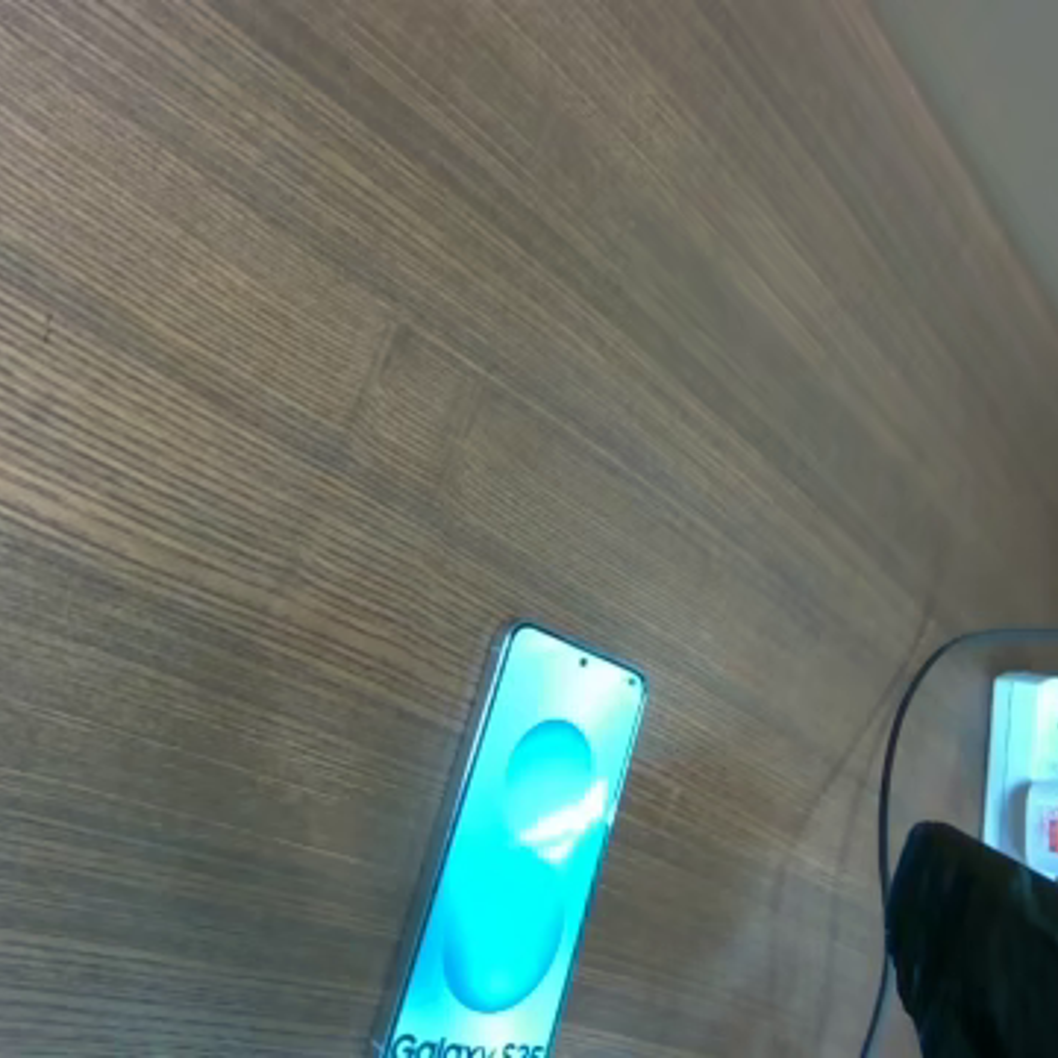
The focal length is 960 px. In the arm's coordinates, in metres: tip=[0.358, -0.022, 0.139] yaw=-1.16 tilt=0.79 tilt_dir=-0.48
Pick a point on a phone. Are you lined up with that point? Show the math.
Phone: at (492, 944)
Spot straight below the gripper: (21, 678)
Gap right in the image ≈ 0.140 m
Gap up in the image ≈ -0.096 m
Image right, in the arm's axes = (cos(yaw), sin(yaw)) = (cos(-1.16), sin(-1.16)) = (0.399, -0.917)
Image up, in the arm's axes = (-sin(yaw), cos(yaw)) = (0.917, 0.399)
Move = gap right × image right + gap up × image up = 0.140 × (0.399, -0.917) + (-0.096) × (0.917, 0.399) = (-0.032, -0.167) m
Goal = tip + move = (0.358, -0.022) + (-0.032, -0.167) = (0.326, -0.189) m
Distance to move = √((-0.032)² + (-0.167)²) = 0.170 m
Lined up (within 0.02 m)? 0.170 ≥ 0.02, so no
